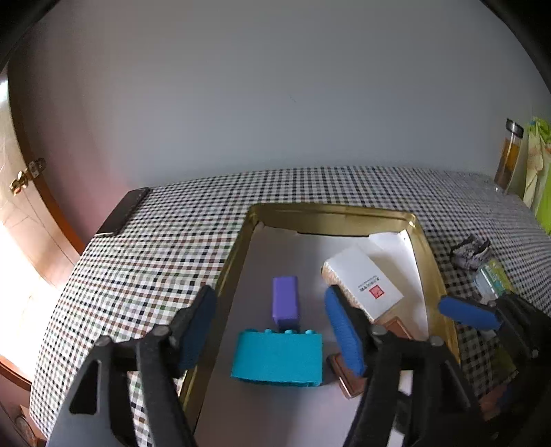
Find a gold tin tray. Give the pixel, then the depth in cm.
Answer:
[331, 215], 23.3 cm

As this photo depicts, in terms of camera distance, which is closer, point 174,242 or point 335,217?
point 335,217

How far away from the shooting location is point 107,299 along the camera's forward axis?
0.703 ft

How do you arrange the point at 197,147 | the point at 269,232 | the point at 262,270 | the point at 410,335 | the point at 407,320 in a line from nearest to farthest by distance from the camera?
the point at 410,335 → the point at 407,320 → the point at 262,270 → the point at 269,232 → the point at 197,147

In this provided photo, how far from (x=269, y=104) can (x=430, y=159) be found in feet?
1.290

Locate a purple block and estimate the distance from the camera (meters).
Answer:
(285,302), 0.153 meters

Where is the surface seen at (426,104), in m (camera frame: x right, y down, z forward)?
(0.336, -0.279, 0.289)

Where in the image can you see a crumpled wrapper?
(470, 253)

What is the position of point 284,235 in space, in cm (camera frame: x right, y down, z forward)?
(1.8, 0.1, 25.1)

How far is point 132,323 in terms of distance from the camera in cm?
19.0

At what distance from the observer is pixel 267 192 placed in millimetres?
355

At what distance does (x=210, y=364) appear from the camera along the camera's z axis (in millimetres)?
144

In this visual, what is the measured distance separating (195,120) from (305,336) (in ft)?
1.369

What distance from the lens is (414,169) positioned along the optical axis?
0.384m

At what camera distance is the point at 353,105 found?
12.87 inches

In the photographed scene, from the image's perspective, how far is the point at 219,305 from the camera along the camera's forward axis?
0.166m

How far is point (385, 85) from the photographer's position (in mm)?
285

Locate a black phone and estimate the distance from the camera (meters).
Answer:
[124,211], 0.361 meters

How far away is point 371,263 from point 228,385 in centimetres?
16.8

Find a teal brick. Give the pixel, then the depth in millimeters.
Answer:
(278,358), 127 millimeters

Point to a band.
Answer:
[348, 378]

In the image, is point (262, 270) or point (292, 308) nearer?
point (292, 308)

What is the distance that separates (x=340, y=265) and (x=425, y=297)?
97 mm
